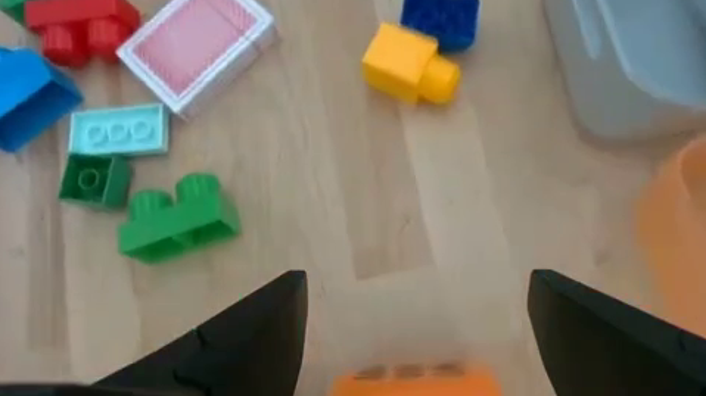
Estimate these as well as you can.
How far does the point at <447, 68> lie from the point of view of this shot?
That's 287 millimetres.
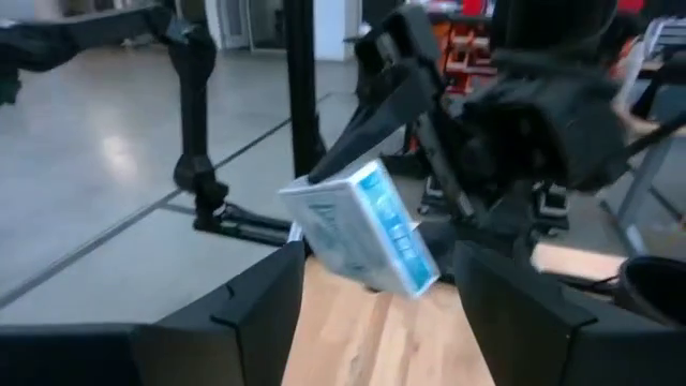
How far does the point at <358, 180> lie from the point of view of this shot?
That's 148 millimetres.
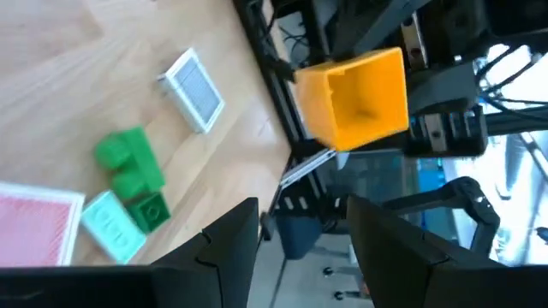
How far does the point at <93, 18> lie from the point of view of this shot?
That's 259 millimetres.
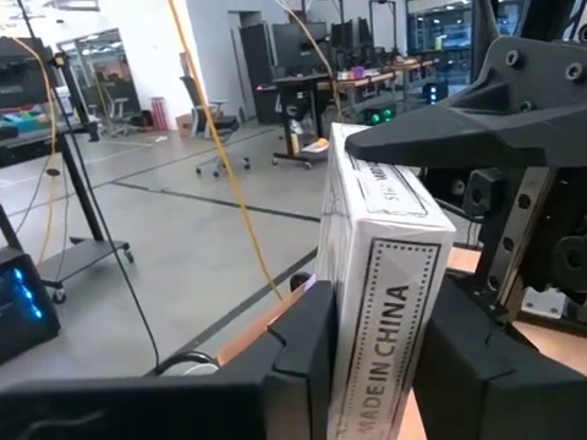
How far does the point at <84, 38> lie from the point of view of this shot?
That's 5748 millimetres.
